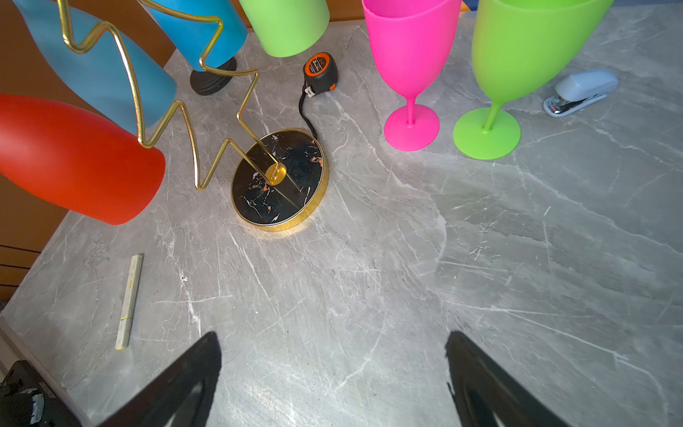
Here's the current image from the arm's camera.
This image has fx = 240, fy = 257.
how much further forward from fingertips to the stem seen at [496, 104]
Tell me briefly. Around 8.1 inches forward.
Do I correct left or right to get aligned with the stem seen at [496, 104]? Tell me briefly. The stem seen at [496, 104]? right.
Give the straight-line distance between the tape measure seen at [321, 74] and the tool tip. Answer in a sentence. That's about 15.2 inches.
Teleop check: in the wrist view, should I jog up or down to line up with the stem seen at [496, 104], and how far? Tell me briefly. Looks like 2.6 inches up.
